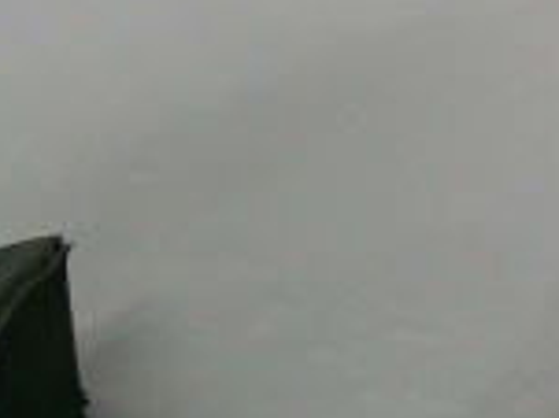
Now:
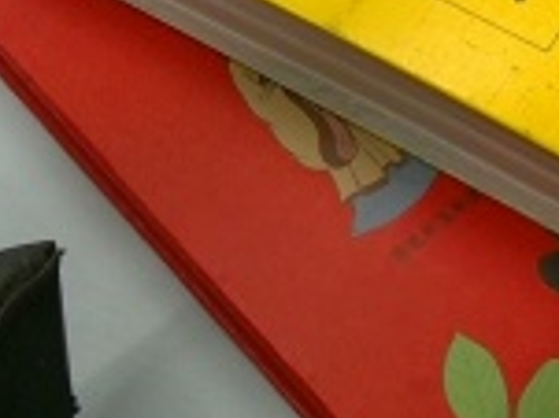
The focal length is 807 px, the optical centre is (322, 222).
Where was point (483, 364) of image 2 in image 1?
out of view
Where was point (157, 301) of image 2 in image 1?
out of view
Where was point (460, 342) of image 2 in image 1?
out of view
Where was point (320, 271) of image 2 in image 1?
out of view
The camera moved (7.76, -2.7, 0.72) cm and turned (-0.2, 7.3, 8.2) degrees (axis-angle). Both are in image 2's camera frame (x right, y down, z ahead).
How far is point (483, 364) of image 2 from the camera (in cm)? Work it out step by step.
Same point in image 1: out of view, so can't triangulate
Depth by eye ≈ 10.4 cm
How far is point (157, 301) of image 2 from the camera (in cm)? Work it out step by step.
Same point in image 1: out of view, so can't triangulate
Depth by eye ≈ 12.0 cm
